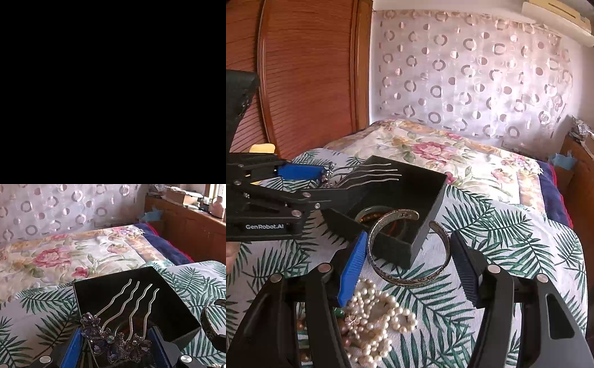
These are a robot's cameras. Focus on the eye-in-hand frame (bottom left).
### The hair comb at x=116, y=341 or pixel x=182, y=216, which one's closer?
The hair comb at x=116, y=341

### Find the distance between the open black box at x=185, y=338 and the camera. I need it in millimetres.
144 millimetres

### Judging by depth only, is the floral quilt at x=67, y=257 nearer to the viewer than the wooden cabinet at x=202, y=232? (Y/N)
Y

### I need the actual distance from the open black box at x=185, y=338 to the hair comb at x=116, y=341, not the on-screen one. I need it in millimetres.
88 millimetres

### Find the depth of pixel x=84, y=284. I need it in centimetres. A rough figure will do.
21 centimetres

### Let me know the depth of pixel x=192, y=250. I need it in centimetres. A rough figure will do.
143 centimetres

